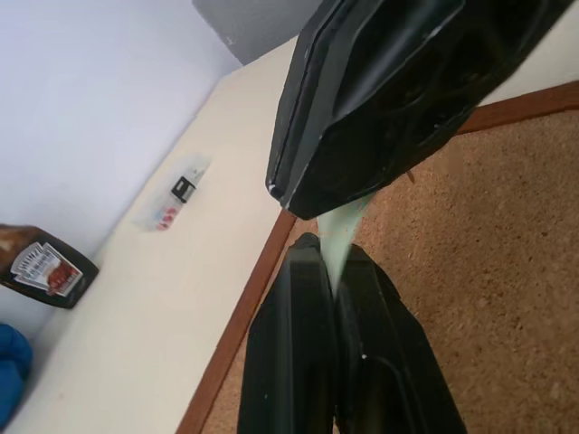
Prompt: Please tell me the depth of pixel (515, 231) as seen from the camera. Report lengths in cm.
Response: 14.7 cm.

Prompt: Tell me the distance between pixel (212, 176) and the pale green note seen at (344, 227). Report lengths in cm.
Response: 40.3 cm.

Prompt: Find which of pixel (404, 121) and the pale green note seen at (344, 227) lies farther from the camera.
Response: The pale green note seen at (344, 227).

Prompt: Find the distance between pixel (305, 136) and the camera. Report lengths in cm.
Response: 6.5 cm.

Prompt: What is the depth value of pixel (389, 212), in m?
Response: 0.200 m.

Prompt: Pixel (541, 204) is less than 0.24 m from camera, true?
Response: Yes.

